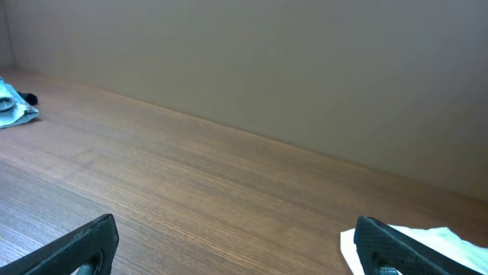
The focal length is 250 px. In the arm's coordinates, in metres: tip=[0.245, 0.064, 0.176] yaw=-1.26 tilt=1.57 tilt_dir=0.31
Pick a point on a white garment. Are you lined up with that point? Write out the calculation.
White garment: pixel (439, 239)
Spot straight below the gripper: below the picture
Offset right in the picture ≈ 0.344 m
Offset up in the picture ≈ 0.211 m
Picture right, in the arm's axes = (cos(yaw), sin(yaw)) = (cos(-1.26), sin(-1.26)) = (0.306, -0.952)
Picture up, in the arm's axes = (-sin(yaw), cos(yaw)) = (0.952, 0.306)
Move = offset right · picture right + offset up · picture up = 0.344 · (0.306, -0.952) + 0.211 · (0.952, 0.306) = (0.306, -0.263) m
Target = tip + move = (0.245, 0.064) + (0.306, -0.263) = (0.551, -0.199) m
Distance to move = √(0.306² + (-0.263)²) = 0.403 m
Lined up (within 0.02 m)? 0.403 ≥ 0.02, so no
